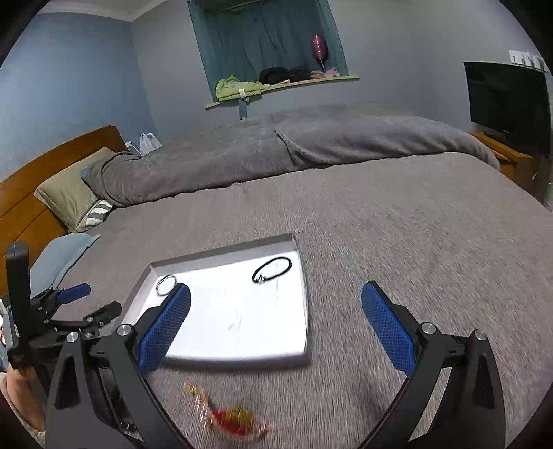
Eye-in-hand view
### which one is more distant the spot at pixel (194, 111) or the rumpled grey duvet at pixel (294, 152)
The spot at pixel (194, 111) is the farther one.

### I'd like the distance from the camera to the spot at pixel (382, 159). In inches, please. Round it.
Roughly 22in from the viewpoint.

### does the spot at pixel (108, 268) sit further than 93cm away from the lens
no

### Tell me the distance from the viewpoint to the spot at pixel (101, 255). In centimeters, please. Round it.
52cm from the camera.

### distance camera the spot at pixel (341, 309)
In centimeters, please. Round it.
I'd estimate 23cm.

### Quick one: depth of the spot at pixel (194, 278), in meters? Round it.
About 0.35m.

